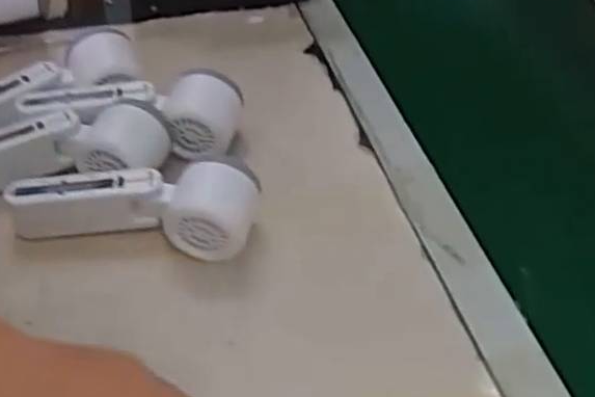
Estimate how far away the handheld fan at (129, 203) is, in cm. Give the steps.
Endpoints: (3, 192), (257, 213)
Real size ~ 17.8 cm
Size in the image = sqrt((257 - 3)**2 + (213 - 192)**2) = 255 px
Focal length ~ 720 px
Depth = focal length * real size / size in the image = 720 * 17.8 / 255 = 50.3 cm
